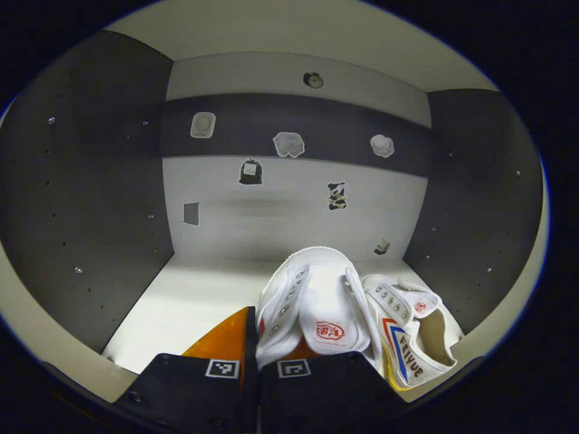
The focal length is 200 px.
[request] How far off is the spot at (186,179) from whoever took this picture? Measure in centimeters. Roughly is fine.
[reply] Approx. 27 centimeters.
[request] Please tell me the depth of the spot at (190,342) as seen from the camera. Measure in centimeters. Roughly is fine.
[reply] Approx. 15 centimeters.
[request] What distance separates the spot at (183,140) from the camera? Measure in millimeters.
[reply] Approx. 240 millimeters.
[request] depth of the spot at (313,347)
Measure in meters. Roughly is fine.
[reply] Approx. 0.08 meters.
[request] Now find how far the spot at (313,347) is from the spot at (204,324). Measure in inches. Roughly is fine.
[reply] Approx. 7 inches.
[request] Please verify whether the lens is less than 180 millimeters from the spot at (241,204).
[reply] No.
